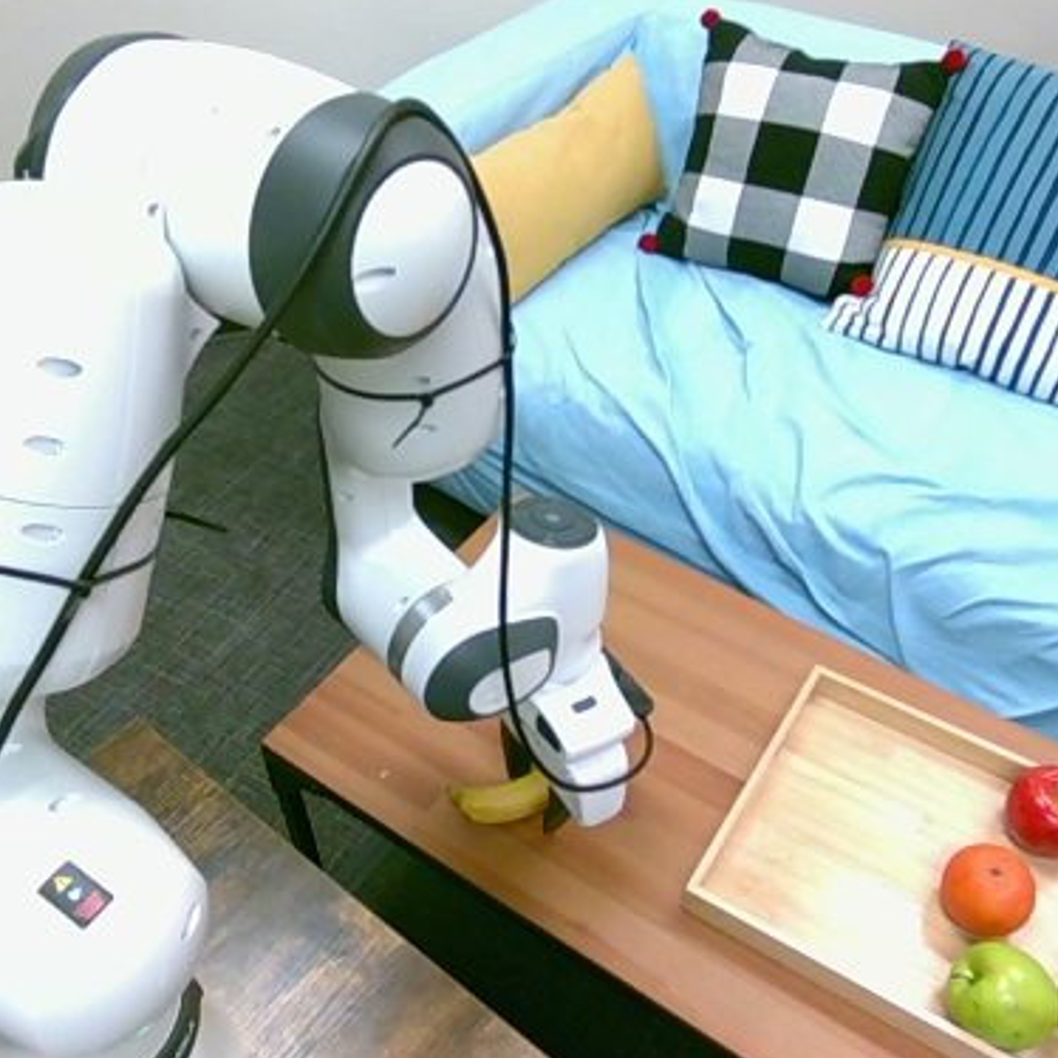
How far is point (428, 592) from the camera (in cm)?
81.5
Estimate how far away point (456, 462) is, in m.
0.627
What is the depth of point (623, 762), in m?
0.905
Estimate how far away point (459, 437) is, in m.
0.614
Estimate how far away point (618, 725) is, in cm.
88.7
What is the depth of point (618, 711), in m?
0.893
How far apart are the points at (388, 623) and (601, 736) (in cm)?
19.3
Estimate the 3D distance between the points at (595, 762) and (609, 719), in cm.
3.6
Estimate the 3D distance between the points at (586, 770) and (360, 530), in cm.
26.9
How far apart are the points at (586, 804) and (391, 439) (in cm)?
40.2
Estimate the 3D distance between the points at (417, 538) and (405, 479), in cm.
19.6
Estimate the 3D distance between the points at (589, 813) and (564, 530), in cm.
24.7
